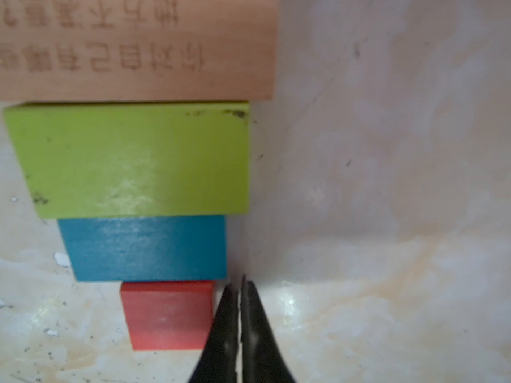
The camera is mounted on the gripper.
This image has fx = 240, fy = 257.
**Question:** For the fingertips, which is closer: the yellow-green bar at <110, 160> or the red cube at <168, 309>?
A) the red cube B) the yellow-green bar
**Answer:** A

